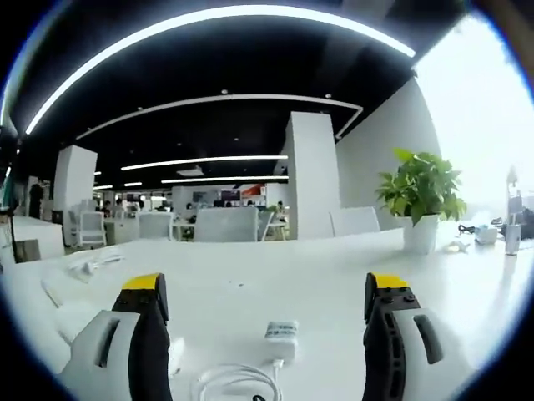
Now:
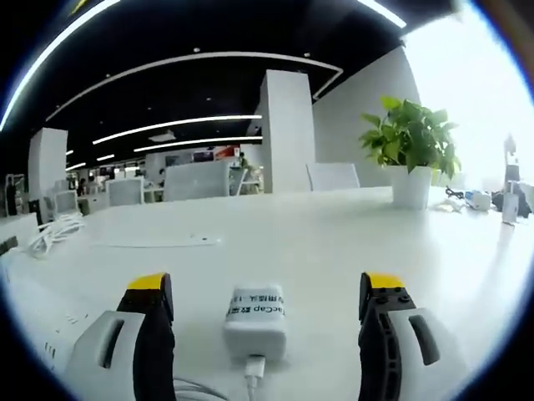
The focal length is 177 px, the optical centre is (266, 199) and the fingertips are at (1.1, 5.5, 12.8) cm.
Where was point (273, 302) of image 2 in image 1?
[290, 329]
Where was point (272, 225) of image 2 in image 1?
[295, 274]
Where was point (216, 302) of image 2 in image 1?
[251, 328]
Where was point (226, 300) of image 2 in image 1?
[263, 327]
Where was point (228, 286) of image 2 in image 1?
[260, 320]
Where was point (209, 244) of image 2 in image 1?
[242, 288]
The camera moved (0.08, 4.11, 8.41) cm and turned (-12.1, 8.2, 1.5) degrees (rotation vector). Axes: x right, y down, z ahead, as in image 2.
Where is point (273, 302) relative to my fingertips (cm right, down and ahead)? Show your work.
Match in image 1: (290, 329)
Lens distortion: too large to triangulate
Depth by eye ≈ 9.6 cm
Right of the camera ≈ 0.5 cm
Down from the camera ≈ 6.3 cm
From the fingertips = (right, down, depth) - fingertips = (0.5, 6.3, 9.6) - (1.1, 5.5, 12.8) = (-0.6, 0.8, -3.2) cm
Between the fingers? maybe
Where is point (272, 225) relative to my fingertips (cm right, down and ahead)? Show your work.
Match in image 1: (295, 274)
Lens distortion: small
Corrected for the turn = (295, 274) rotated by (12.1, -8.2, -1.5) degrees = (270, 232)
Disparity in y = 232 - 225 = 7 px, too small to triangulate
Depth by eye ≈ 37.3 cm
Right of the camera = (x - centre x) × depth / focal length = (272 - 266) × 37.3 / 177 = 1.3 cm
Down from the camera = (y - centre y) × depth / focal length = (225 - 199) × 37.3 / 177 = 5.5 cm
From the fingertips = (right, down, depth) - fingertips = (1.3, 5.5, 37.3) - (1.1, 5.5, 12.8) = (0.2, 0.0, 24.5) cm
Between the fingers? no
